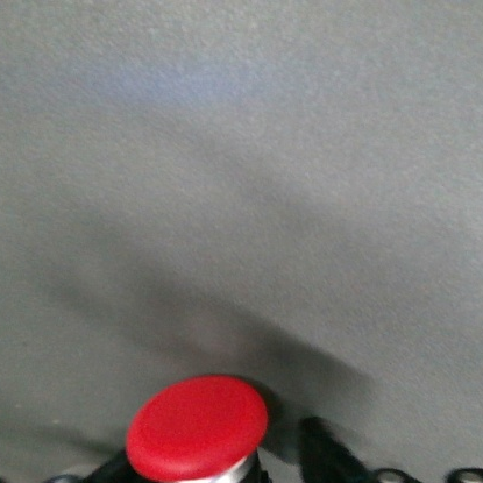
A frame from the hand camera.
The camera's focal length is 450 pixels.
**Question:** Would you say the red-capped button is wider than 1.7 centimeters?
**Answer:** yep

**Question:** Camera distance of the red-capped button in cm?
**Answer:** approx. 12.0 centimeters

